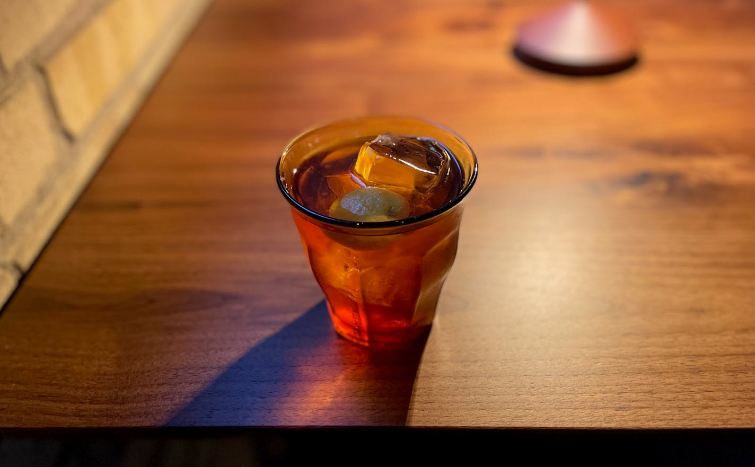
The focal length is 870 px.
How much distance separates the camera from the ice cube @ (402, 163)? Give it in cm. 41.3 cm
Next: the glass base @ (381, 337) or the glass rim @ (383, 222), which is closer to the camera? the glass rim
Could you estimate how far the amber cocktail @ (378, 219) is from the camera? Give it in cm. 38.5 cm
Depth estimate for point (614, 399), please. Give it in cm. 40.6 cm
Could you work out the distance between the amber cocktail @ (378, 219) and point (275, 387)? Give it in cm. 9.9 cm
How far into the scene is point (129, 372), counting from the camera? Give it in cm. 42.8 cm
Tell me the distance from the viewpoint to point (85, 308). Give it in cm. 46.4 cm
